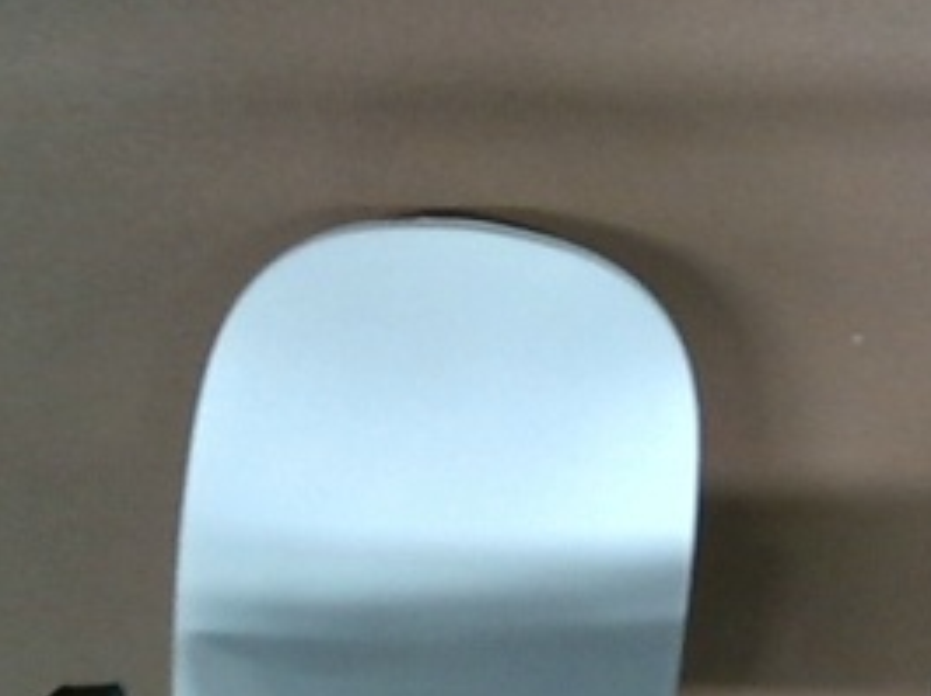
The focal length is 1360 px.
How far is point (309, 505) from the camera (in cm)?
15.6
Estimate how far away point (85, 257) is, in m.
0.164
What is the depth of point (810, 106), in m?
0.157
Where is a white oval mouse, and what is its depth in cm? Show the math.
Location: (439, 529)
Endpoints: (178, 582), (682, 641)
Apparent span = √((682 - 178)² + (641 - 582)²) = 507 px
Actual span ≈ 5.9 cm
Distance = focal length · actual span / apparent span = 1360 · 5.9 / 507 = 15.8 cm
